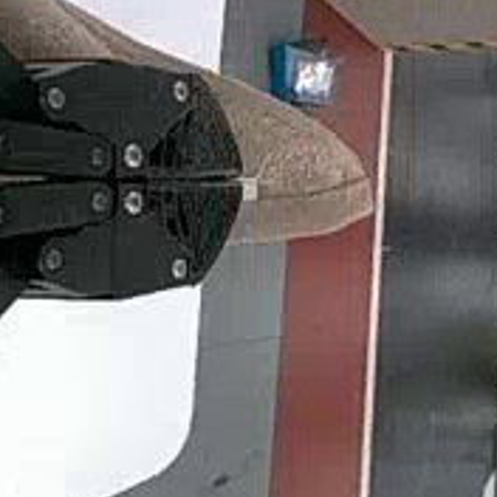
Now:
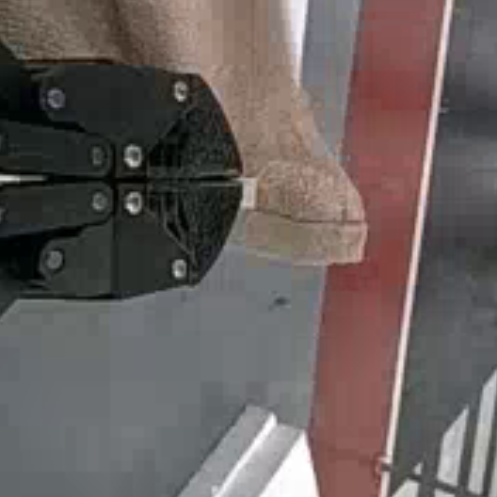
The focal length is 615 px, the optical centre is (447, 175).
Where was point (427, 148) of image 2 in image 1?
[373, 283]
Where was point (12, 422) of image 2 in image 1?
out of view
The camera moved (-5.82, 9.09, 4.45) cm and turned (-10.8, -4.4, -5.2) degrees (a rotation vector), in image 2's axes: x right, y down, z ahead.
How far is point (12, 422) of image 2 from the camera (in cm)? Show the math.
In image 1: out of view, so can't triangulate
Depth by eye ≈ 117.9 cm
